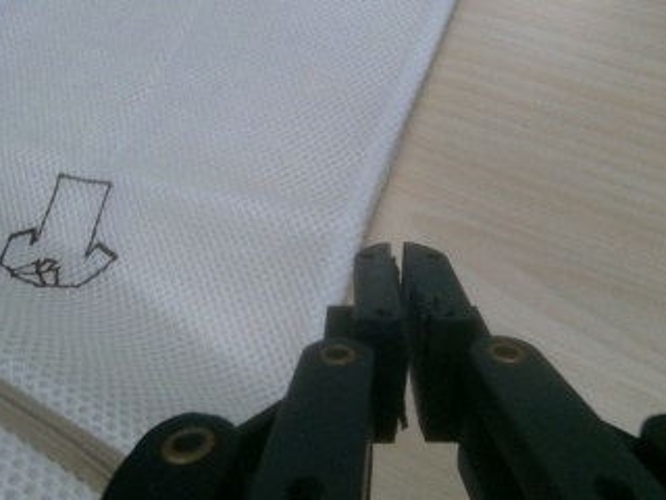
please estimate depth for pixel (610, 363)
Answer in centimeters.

17.3

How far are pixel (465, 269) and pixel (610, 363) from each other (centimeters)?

6.7

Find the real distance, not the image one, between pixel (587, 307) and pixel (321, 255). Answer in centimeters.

11.6

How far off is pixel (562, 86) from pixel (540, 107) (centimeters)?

1.6

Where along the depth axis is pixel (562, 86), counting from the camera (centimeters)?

21.6

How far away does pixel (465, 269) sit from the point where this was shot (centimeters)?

19.7

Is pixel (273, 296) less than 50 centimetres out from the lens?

Yes

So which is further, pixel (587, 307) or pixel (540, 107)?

pixel (540, 107)

